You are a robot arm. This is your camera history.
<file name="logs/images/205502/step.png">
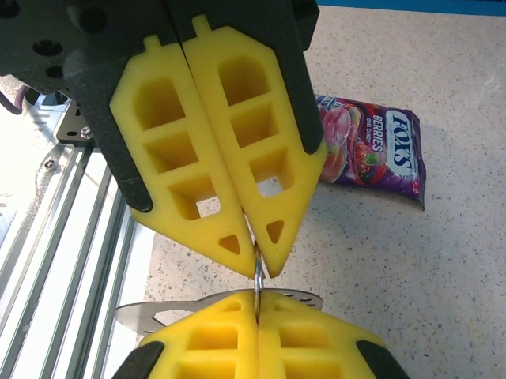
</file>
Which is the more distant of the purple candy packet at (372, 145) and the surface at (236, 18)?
The purple candy packet at (372, 145)

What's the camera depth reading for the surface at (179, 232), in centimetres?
~7.6 cm

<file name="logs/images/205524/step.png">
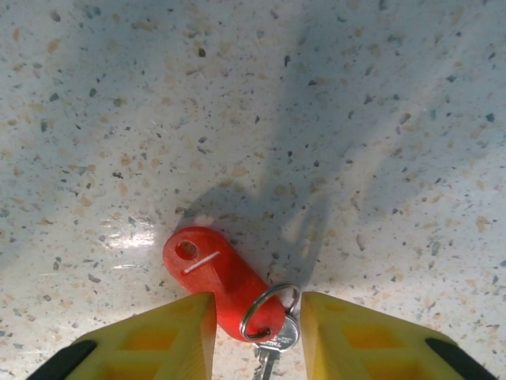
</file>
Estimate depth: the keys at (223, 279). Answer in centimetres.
~9.5 cm

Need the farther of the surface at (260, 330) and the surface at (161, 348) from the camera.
The surface at (260, 330)

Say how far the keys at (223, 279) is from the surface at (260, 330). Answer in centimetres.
~2.2 cm

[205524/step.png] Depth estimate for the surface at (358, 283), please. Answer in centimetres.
~10.5 cm

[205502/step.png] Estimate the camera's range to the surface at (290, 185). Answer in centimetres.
~7.9 cm

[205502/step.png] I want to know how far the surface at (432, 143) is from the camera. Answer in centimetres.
~37.7 cm

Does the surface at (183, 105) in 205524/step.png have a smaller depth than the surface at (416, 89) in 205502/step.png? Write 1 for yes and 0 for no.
1

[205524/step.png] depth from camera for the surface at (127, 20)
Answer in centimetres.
~7.5 cm

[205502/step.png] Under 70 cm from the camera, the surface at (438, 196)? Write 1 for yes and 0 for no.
1

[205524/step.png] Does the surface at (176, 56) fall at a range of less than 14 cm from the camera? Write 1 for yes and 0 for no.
1

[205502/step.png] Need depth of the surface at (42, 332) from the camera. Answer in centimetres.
~24.2 cm

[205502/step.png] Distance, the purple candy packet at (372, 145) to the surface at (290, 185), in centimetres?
~27.8 cm

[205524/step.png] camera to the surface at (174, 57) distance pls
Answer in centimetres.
~7.8 cm

